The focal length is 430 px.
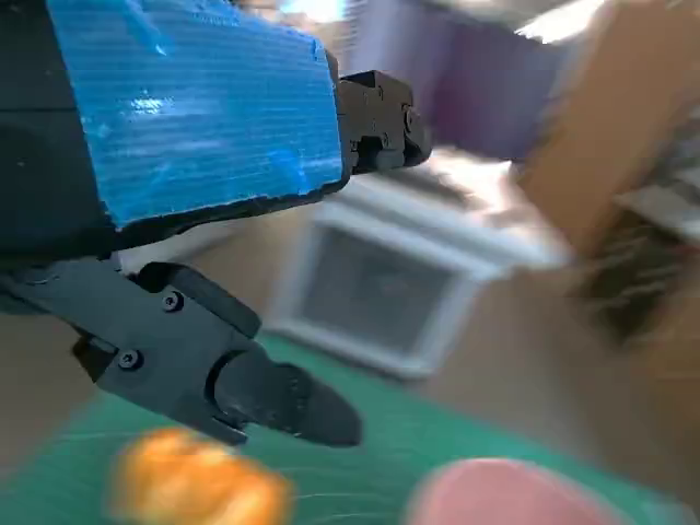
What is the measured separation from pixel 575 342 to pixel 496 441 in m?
2.382

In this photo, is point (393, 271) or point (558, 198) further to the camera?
point (558, 198)

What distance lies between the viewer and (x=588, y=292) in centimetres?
316.4

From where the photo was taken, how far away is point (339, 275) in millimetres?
1492

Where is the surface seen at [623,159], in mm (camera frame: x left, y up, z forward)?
(-2064, 795, 3184)

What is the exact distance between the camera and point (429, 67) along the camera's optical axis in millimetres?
1039

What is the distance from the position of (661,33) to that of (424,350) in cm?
312.1

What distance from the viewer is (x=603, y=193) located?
129.63 inches

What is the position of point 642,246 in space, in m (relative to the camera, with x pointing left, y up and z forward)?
(-1.917, 0.121, 2.771)

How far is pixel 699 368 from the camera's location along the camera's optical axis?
2.046 metres

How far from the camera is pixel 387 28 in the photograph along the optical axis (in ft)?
3.363

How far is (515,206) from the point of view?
1270 mm

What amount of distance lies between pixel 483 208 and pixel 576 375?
149.1cm

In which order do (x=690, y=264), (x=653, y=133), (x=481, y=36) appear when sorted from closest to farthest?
(x=481, y=36), (x=690, y=264), (x=653, y=133)

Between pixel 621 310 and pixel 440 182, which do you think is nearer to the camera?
pixel 440 182

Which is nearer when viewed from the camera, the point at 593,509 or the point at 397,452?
the point at 593,509

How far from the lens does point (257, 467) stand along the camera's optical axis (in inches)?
13.65

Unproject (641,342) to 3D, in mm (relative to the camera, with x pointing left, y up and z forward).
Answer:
(-1705, -452, 2472)

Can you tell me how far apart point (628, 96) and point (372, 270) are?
2929 mm

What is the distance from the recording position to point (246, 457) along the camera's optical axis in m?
0.352

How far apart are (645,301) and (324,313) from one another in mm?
2124

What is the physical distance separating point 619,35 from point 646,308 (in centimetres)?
213.4

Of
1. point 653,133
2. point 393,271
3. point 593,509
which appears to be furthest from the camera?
point 653,133
